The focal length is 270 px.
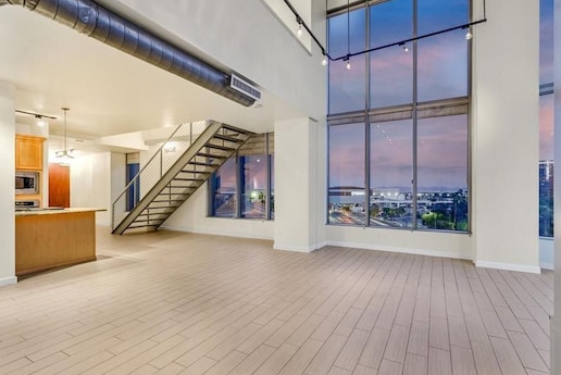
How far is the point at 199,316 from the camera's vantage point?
2.91m

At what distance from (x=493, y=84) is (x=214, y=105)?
4816 mm

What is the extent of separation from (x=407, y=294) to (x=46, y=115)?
700cm

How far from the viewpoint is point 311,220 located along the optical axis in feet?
19.8

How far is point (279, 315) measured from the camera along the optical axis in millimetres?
2925

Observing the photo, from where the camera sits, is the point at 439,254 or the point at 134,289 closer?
the point at 134,289

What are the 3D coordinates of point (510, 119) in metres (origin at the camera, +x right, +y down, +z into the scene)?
(3.86, -1.14, 4.52)

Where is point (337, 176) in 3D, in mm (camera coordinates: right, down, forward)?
(1408, -258, 6685)

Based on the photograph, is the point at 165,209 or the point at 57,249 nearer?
the point at 57,249

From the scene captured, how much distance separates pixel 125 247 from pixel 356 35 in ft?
24.5

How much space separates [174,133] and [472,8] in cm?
776

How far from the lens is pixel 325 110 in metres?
6.60

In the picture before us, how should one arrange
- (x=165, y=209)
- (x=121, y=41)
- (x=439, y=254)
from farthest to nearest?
(x=165, y=209)
(x=439, y=254)
(x=121, y=41)

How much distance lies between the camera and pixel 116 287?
3830mm

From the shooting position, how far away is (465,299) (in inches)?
131

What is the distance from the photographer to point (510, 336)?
2456 millimetres

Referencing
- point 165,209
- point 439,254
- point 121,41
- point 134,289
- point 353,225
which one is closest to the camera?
point 121,41

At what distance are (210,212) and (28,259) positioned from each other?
4591mm

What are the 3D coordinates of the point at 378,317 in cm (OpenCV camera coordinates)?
(104, 138, 286)

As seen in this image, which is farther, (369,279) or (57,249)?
(57,249)

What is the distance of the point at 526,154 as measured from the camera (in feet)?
14.5

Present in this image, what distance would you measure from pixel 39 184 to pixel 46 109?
228cm

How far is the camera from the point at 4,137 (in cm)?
389
